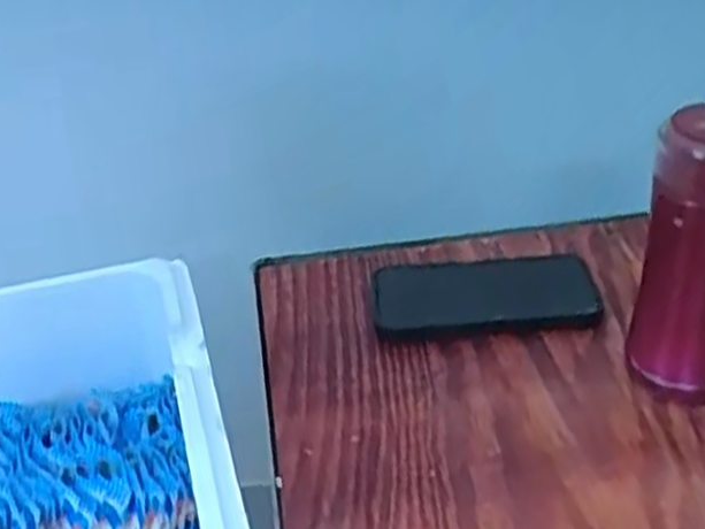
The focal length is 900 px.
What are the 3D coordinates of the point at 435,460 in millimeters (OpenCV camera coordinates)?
(52, 123, 565)

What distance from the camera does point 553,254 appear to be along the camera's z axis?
0.738 m

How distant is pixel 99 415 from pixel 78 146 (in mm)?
293

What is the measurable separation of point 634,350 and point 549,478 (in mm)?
112

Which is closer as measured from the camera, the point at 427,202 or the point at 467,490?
the point at 467,490

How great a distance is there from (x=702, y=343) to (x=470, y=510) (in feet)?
0.578

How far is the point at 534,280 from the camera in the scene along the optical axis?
2.306ft

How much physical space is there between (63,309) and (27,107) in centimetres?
37.1

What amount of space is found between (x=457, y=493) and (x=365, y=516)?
0.057 m

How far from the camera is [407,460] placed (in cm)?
56.8

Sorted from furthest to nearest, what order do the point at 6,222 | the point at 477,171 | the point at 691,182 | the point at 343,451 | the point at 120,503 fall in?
the point at 477,171
the point at 120,503
the point at 6,222
the point at 343,451
the point at 691,182

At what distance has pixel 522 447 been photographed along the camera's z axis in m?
0.564

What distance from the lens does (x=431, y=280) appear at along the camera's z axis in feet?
2.355

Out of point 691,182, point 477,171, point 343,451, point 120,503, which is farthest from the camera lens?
point 477,171

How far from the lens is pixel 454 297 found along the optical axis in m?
0.694

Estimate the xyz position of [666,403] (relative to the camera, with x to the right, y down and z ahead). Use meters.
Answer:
(0.205, 0.091, 0.590)

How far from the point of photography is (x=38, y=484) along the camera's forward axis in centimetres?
69.9

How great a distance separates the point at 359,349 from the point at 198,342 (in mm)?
119

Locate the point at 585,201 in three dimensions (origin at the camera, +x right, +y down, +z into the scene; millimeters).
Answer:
(276, -74, 1068)

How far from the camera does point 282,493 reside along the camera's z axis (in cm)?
55.1

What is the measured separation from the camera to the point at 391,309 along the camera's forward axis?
675mm

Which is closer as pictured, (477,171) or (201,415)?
(201,415)

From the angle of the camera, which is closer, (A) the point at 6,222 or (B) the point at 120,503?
(A) the point at 6,222
